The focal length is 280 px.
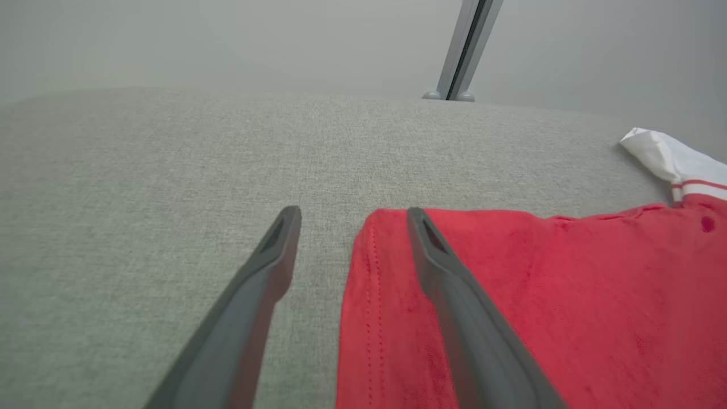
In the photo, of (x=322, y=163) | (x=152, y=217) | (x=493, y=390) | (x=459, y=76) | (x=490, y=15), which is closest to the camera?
(x=493, y=390)

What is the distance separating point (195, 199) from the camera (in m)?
0.167

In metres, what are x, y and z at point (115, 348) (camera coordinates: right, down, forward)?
(-0.101, 0.062, 0.108)

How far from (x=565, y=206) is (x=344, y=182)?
150mm

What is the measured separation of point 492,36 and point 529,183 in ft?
1.492

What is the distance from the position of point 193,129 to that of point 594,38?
70.4 centimetres

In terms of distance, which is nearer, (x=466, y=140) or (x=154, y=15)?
(x=466, y=140)

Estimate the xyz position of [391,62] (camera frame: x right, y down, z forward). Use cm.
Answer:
(5.4, -25.8, 54.3)

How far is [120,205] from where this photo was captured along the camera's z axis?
0.160m

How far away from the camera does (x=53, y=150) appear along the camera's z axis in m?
0.197

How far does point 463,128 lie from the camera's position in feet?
0.838

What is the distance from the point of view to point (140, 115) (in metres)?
0.239

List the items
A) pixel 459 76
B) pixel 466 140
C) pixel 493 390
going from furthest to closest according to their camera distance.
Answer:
1. pixel 459 76
2. pixel 466 140
3. pixel 493 390

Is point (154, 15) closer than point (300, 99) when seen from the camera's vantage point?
No

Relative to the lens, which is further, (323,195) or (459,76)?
(459,76)

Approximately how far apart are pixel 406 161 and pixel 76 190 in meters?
0.218

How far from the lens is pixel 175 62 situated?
1.683 ft

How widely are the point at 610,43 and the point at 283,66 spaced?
640mm

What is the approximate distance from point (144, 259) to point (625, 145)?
37.5cm

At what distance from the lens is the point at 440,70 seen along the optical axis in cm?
55.9

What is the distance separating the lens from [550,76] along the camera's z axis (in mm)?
582

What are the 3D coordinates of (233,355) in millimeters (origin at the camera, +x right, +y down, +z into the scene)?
(-28, 34, 59)

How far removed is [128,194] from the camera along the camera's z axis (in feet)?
0.547
